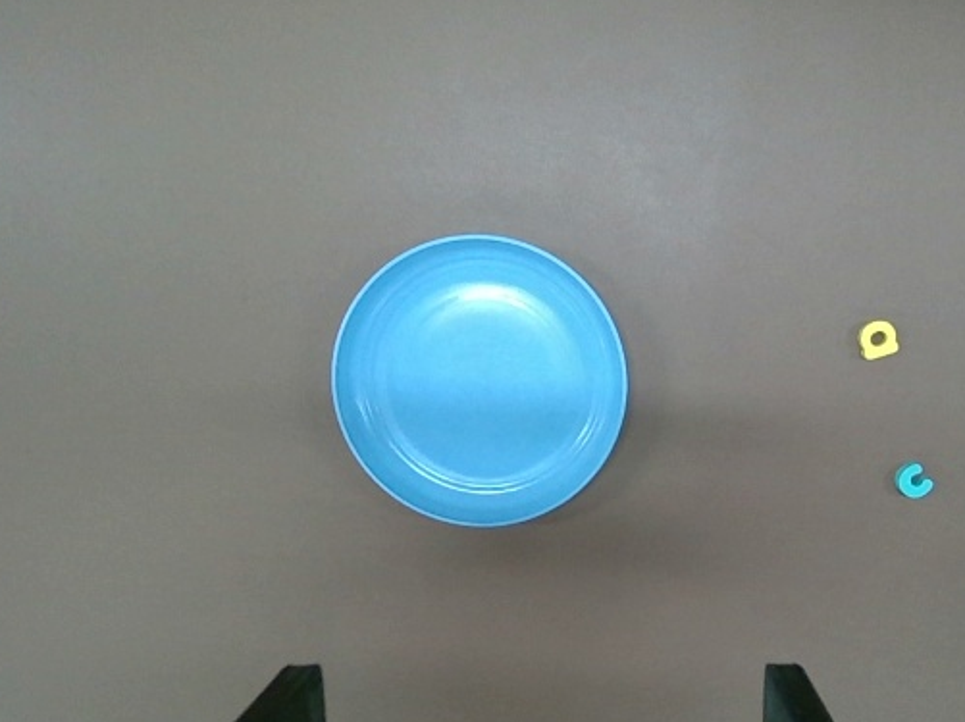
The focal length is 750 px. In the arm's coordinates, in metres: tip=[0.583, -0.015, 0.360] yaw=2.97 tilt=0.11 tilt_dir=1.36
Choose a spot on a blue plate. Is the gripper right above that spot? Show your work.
Blue plate: at (482, 382)
Spot straight below the gripper: (580, 388)
Offset right in the image: about -0.068 m
Offset up in the image: about 0.005 m
Image right, in the arm's axes = (cos(yaw), sin(yaw)) = (cos(2.97), sin(2.97)) = (-0.985, 0.171)
Image up, in the arm's axes = (-sin(yaw), cos(yaw)) = (-0.171, -0.985)
Move = offset right * image right + offset up * image up = -0.068 * (-0.985, 0.171) + 0.005 * (-0.171, -0.985) = (0.066, -0.017) m
New position = tip + move = (0.583, -0.015) + (0.066, -0.017) = (0.649, -0.032) m
Length of the move = sqrt(0.066^2 + (-0.017)^2) = 0.068 m
Lined up (within 0.02 m)? 0.068 >= 0.02, so no
